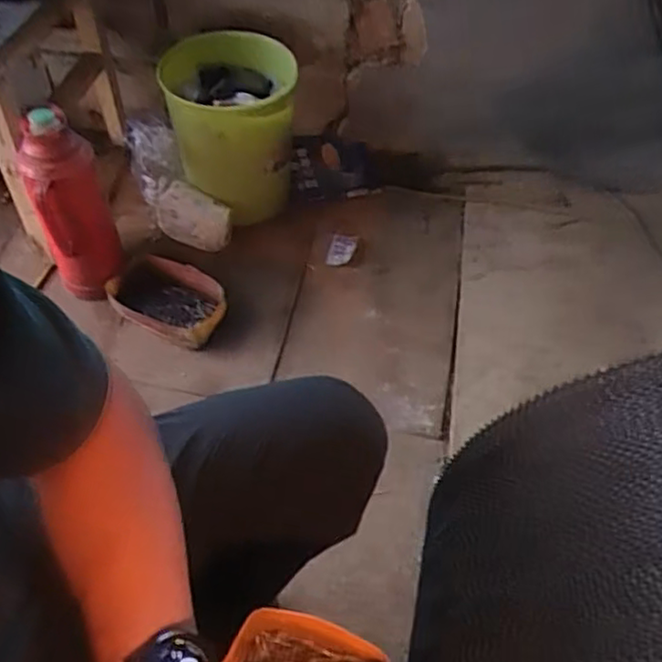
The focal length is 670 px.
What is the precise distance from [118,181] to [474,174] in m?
0.669

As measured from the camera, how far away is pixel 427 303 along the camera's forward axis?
3.849 ft

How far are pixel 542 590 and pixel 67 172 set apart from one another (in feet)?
2.851

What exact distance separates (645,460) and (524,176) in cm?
103.6

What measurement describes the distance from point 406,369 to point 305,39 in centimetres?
56.6

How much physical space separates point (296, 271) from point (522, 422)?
0.777m

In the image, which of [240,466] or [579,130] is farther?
[579,130]

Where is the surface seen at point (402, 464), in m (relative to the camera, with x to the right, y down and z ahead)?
(0.106, 0.199, 1.003)

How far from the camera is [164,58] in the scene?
115.1 centimetres

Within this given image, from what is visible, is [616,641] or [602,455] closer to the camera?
[616,641]

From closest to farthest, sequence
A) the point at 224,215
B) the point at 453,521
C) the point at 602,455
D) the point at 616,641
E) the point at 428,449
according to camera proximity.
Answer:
the point at 616,641
the point at 602,455
the point at 453,521
the point at 428,449
the point at 224,215

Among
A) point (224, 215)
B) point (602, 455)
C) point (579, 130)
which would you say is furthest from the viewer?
point (579, 130)

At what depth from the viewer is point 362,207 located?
1.281 metres

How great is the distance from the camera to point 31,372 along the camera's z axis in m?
0.355

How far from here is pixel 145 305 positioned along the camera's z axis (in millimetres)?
1097

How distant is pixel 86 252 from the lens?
104.9cm

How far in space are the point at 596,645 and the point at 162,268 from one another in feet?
3.083

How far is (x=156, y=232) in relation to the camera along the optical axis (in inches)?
47.72

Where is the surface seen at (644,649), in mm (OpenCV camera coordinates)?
(145, 147, 311)

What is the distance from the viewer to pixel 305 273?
1188mm

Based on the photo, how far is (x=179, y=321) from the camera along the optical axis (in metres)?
1.109

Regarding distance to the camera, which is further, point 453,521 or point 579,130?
point 579,130

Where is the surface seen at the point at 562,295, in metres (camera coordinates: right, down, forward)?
(0.409, -0.062, 1.194)
